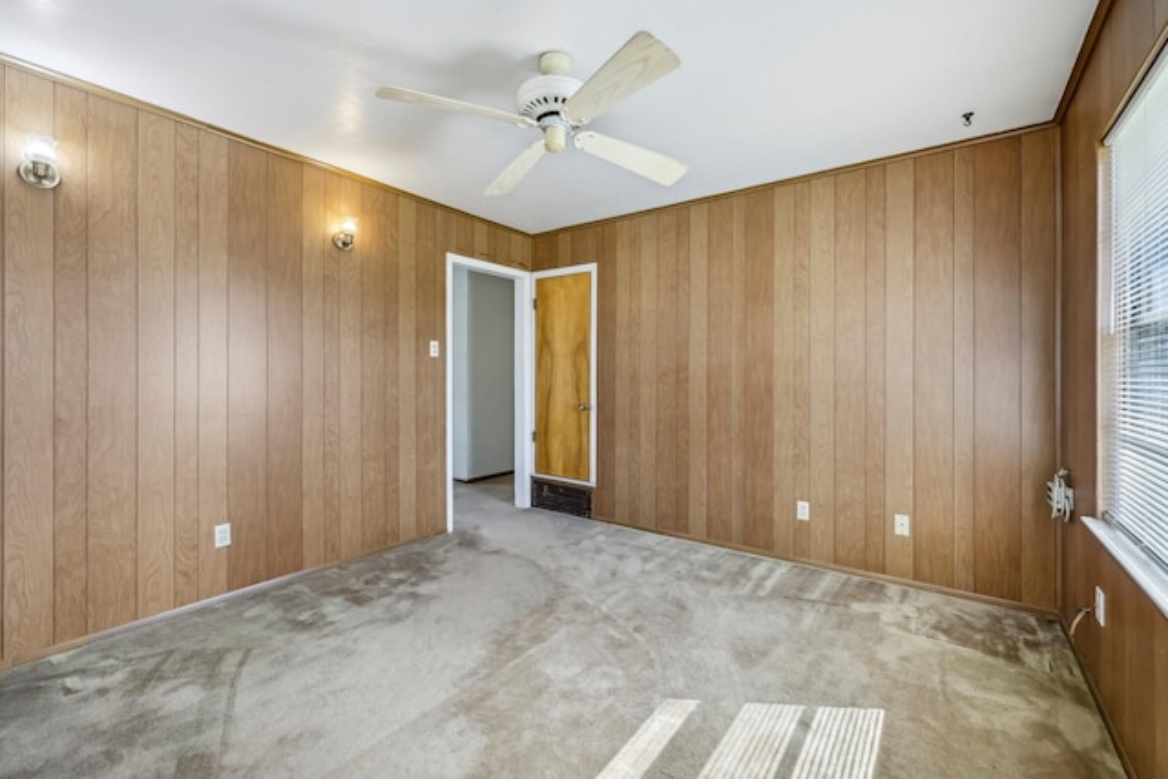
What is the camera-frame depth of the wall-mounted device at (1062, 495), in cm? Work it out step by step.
Edges: (1061, 468), (1065, 522)
Physical span across the line of sight ≈ 25.4 cm
Apparent span = √((1065 − 1061)² + (522 − 468)²) = 54 px
Focal length ≈ 500 px
Distance = focal length × physical span / apparent span = 500 × 25.4 / 54 = 235.2 cm
